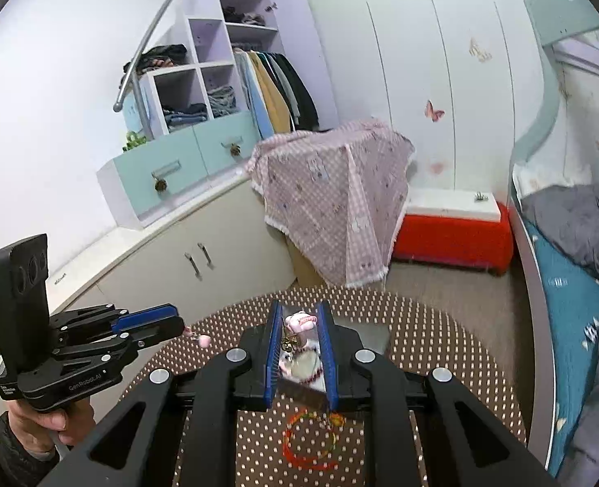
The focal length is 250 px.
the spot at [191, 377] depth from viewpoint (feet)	0.2
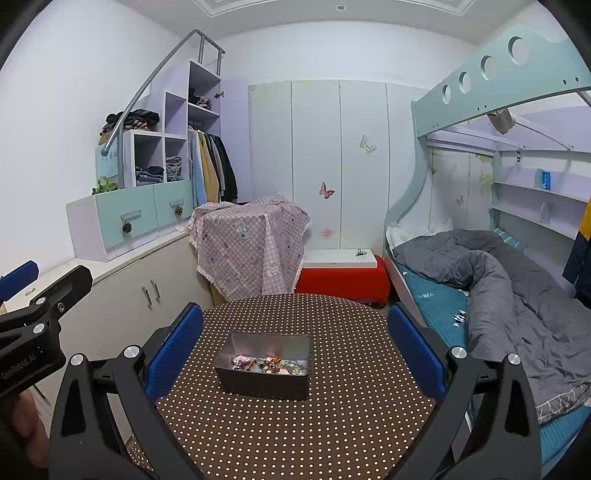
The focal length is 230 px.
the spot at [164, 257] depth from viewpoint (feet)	3.3
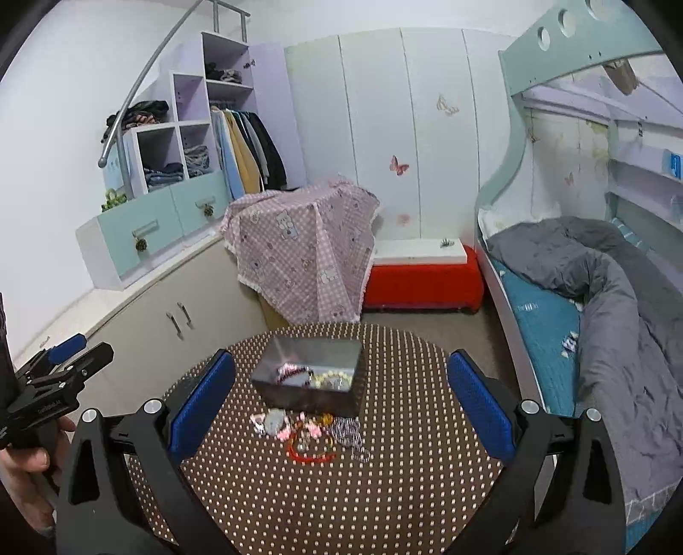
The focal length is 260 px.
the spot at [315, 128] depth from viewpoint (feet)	5.0
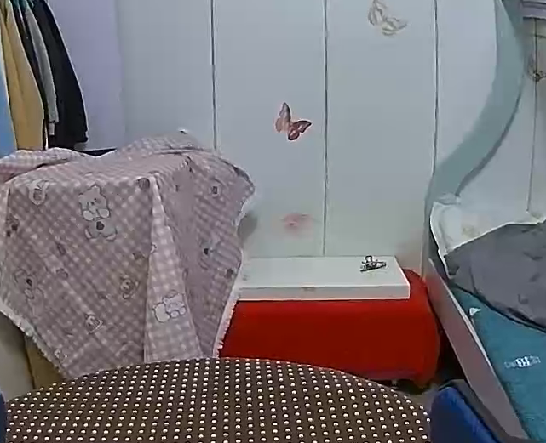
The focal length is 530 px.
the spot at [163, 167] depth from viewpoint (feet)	4.3
